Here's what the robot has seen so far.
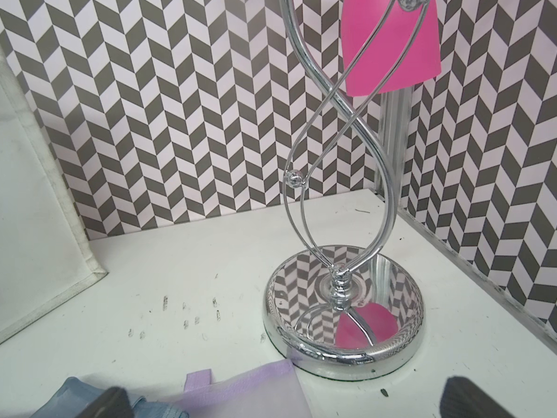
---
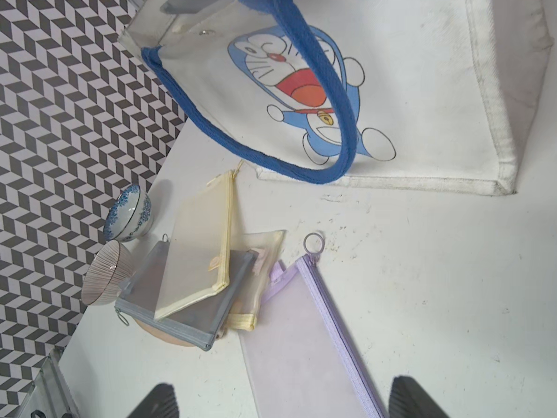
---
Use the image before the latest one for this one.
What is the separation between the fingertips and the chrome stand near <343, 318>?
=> 18.7 centimetres
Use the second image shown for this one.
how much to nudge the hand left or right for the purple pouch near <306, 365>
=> 3.5 centimetres right
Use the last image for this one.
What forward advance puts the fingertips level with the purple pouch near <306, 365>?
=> 14.7 centimetres
